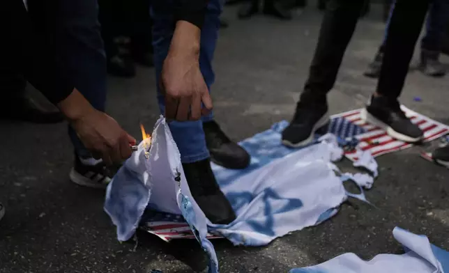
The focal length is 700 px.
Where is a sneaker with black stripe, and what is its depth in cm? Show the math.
Pixel: (391, 119)
Opposite edges: (369, 104), (422, 139)
Apparent size = sqrt((422 - 369)^2 + (139 - 104)^2) = 64 px
Real size ≈ 24.3 cm
Depth = focal length * real size / apparent size = 700 * 24.3 / 64 = 265.8 cm
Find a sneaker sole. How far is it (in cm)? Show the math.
Pixel: (387, 128)
Opposite edges: (360, 113), (419, 141)
Apparent size = sqrt((419 - 360)^2 + (141 - 113)^2) = 65 px
Real size ≈ 25.2 cm
Depth = focal length * real size / apparent size = 700 * 25.2 / 65 = 271.4 cm
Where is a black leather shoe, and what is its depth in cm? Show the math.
Pixel: (208, 192)
Opposite edges: (190, 163), (226, 223)
Apparent size = sqrt((226 - 190)^2 + (223 - 163)^2) = 70 px
Real size ≈ 20.8 cm
Depth = focal length * real size / apparent size = 700 * 20.8 / 70 = 208.0 cm
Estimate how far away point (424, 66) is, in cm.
346.9
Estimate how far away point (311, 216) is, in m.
2.108
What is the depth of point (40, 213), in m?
2.132
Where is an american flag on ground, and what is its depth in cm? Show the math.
Pixel: (168, 226)
Opposite edges: (142, 220), (220, 237)
Apparent size = sqrt((220 - 142)^2 + (237 - 220)^2) = 80 px
Real size ≈ 23.0 cm
Depth = focal length * real size / apparent size = 700 * 23.0 / 80 = 201.2 cm
